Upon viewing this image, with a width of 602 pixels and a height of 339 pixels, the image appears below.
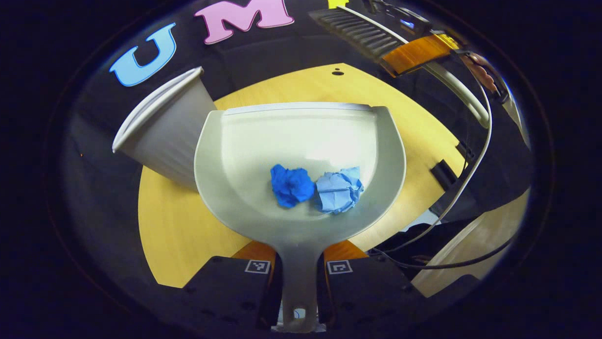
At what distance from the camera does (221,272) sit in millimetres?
57

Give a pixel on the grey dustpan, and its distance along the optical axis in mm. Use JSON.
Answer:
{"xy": [240, 139], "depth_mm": 142}

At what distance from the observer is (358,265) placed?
0.217ft

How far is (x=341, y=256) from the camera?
8.4cm

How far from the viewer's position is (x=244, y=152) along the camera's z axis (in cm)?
14.1

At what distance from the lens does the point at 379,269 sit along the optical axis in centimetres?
5.9

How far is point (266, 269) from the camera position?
6.5 cm

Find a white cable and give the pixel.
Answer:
[482,154]

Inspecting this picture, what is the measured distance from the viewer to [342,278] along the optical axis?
2.24 inches

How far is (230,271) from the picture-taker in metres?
0.059

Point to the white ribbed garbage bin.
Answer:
(166, 134)
